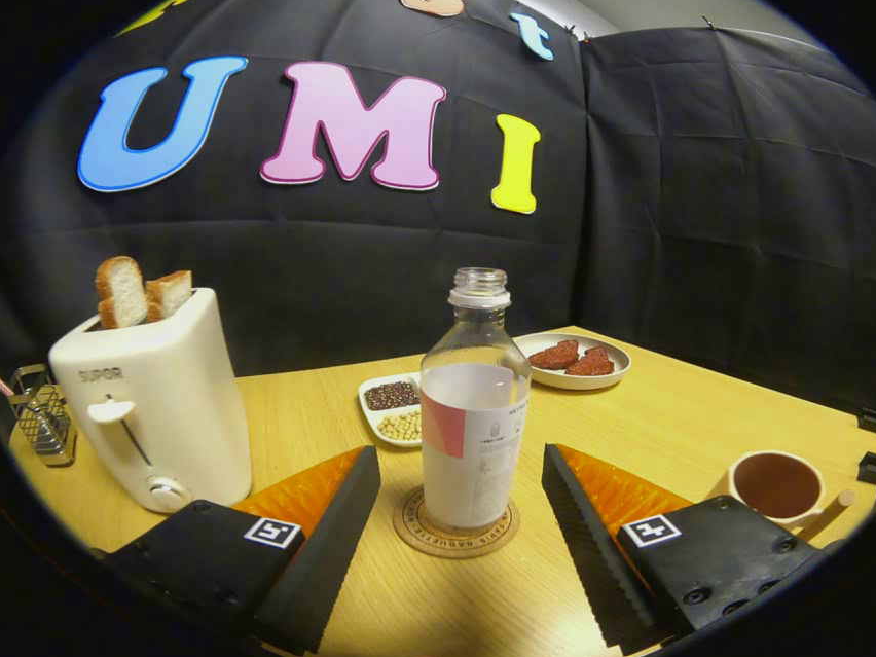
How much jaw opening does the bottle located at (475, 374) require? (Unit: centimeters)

5.3

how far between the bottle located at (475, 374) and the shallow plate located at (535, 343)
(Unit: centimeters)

47.4

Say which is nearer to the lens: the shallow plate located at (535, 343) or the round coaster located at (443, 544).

round coaster

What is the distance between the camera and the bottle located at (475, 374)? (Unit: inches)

6.1

